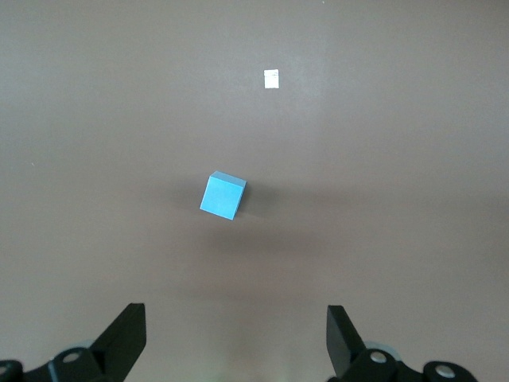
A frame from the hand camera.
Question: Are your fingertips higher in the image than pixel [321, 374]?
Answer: Yes.

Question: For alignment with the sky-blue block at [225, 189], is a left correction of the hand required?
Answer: Yes.

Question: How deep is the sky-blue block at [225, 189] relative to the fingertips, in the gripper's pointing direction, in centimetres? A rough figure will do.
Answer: 35 cm.

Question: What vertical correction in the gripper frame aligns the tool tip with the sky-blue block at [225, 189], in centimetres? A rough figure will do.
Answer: Up: 4 cm.

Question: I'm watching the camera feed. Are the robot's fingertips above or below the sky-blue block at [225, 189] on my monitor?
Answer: Below.

